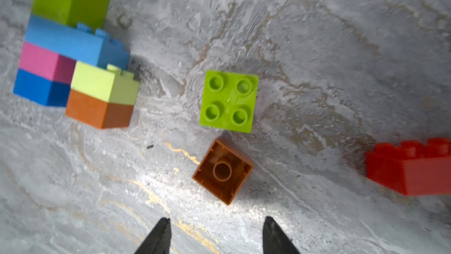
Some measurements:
(1) Which of the red brick seen at column 424, row 168 or the upturned orange brick seen at column 223, row 171 does not have the other one to its right, from the camera's view?
[A] the upturned orange brick [B] the red brick
Solution: [B] the red brick
(2) From the camera's view, can you rule out the red brick seen at column 424, row 168 being to the right of the lime brick seen at column 228, row 102?
[A] no [B] yes
Solution: [A] no
(3) With a gradient filter shading the upper part of the frame, which of the red brick seen at column 424, row 168 or the lime brick seen at column 228, row 102 receives heavier shading?
[A] the red brick [B] the lime brick
Solution: [B] the lime brick
